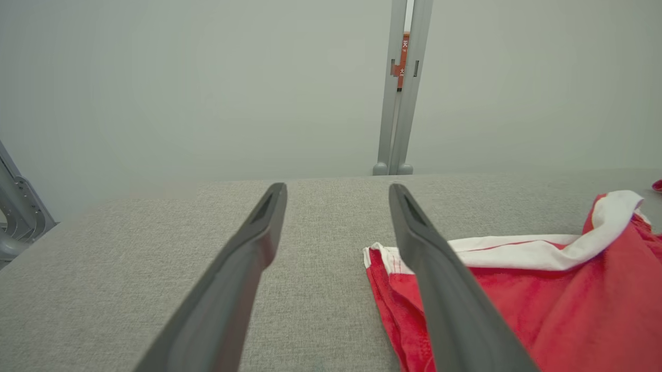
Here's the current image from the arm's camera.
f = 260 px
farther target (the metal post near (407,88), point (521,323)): metal post near (407,88)
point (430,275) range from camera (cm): 7.2
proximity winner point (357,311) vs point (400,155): point (357,311)
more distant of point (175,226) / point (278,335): point (175,226)
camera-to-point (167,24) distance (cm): 49.9
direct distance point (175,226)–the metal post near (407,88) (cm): 54.5
